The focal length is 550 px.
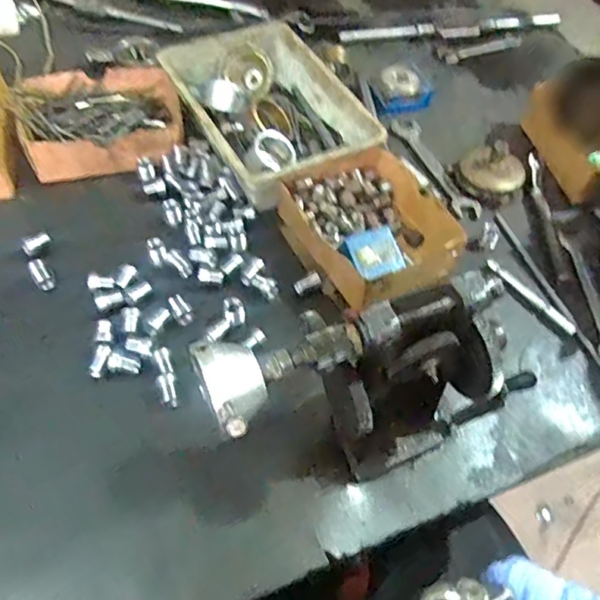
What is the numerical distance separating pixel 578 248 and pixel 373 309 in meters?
0.396

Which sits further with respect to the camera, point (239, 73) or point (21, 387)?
point (239, 73)

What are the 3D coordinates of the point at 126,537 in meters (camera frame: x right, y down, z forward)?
(-0.129, 0.176, 0.408)

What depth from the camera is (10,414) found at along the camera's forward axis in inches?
17.77

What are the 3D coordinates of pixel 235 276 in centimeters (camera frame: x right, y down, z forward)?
(-6.3, -2.3, 53.8)

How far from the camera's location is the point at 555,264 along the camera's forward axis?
58.6cm

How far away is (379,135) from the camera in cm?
59.5

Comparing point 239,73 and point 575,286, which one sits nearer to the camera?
point 575,286

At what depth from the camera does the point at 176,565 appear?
0.400 meters

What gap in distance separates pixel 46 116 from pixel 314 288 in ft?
1.205

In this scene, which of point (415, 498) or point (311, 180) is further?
point (311, 180)

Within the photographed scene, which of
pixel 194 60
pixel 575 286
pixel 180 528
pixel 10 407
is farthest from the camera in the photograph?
pixel 194 60

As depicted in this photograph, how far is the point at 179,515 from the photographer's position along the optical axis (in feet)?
1.363

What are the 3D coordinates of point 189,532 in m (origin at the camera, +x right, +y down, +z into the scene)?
(-0.083, 0.174, 0.410)

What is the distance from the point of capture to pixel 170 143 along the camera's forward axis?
2.001 ft

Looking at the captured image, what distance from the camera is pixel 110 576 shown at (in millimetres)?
394

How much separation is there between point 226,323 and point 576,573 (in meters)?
0.911

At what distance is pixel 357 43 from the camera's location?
0.798m

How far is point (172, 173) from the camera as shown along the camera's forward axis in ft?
2.006

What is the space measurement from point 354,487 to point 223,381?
0.206 m

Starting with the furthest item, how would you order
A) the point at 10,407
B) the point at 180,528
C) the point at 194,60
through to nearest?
the point at 194,60, the point at 10,407, the point at 180,528

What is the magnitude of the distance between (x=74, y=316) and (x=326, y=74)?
39.6 cm

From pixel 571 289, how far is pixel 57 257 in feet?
1.764
